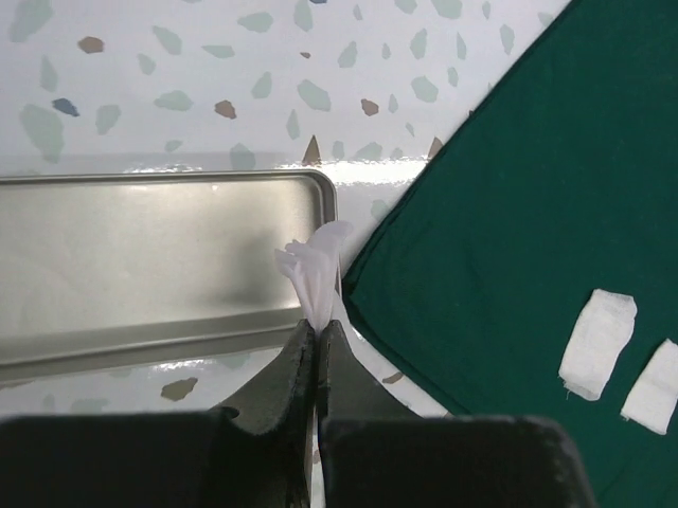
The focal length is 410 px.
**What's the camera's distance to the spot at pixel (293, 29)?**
~21.6 cm

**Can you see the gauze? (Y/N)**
Y

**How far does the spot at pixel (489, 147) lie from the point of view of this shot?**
~25.3 cm

